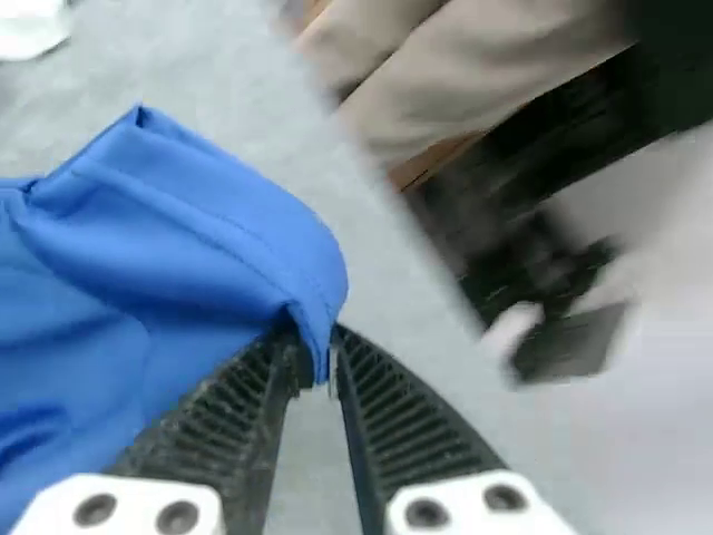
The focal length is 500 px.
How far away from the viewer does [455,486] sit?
7.6 cm

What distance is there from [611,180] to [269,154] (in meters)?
1.127

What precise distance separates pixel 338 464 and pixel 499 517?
0.339 m

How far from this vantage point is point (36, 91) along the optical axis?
0.375 meters

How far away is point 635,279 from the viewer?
1153mm

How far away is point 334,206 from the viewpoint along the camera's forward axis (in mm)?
473

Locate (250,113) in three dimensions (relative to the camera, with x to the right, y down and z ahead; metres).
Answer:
(-0.092, -0.134, 0.463)

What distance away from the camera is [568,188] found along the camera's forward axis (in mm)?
1410

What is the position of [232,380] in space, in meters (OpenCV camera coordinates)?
(-0.025, 0.025, 0.107)

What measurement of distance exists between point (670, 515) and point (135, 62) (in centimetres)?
85.7

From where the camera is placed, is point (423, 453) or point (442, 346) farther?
point (442, 346)

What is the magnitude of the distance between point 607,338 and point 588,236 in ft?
1.378

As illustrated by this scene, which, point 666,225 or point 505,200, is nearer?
point 666,225

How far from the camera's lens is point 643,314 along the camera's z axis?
105.8 centimetres

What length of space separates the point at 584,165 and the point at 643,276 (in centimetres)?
33.3

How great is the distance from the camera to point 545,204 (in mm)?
1483

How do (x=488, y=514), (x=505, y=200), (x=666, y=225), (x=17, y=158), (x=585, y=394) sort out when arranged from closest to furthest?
(x=488, y=514) → (x=17, y=158) → (x=585, y=394) → (x=666, y=225) → (x=505, y=200)

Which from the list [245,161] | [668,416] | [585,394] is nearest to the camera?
[245,161]

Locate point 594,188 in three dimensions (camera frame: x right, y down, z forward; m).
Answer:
(0.645, -0.189, 1.343)

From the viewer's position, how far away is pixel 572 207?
55.15 inches

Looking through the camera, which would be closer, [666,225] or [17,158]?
[17,158]

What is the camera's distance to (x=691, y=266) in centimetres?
107.6

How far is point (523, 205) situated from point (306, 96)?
1.118 metres
